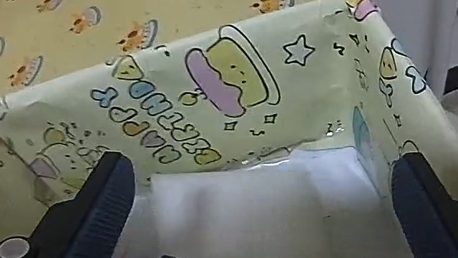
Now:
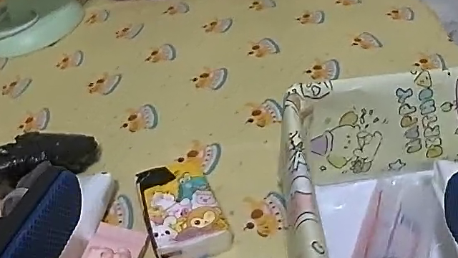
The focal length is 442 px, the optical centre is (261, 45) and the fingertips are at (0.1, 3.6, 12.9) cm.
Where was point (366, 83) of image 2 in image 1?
[46, 92]
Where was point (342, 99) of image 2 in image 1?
[28, 117]
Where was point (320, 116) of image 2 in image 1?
[16, 139]
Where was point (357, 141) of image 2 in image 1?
[83, 160]
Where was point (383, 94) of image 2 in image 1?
[74, 101]
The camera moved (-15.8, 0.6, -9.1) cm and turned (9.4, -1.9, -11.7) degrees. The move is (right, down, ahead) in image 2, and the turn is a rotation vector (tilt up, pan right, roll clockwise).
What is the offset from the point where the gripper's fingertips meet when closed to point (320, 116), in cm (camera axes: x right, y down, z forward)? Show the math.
In image 1: (16, 139)
Lens distortion: too large to triangulate
Estimated depth ≈ 27.2 cm
Right of the camera = (x - centre x) × depth / focal length = (320 - 261) × 27.2 / 442 = 3.6 cm
Down from the camera = (y - centre y) × depth / focal length = (116 - 45) × 27.2 / 442 = 4.4 cm
Offset = (right, down, depth) - fingertips = (3.6, 4.4, 27.2) - (0.1, 3.6, 12.9) = (3.5, 0.8, 14.3) cm
Would the fingertips close on that exact spot? no
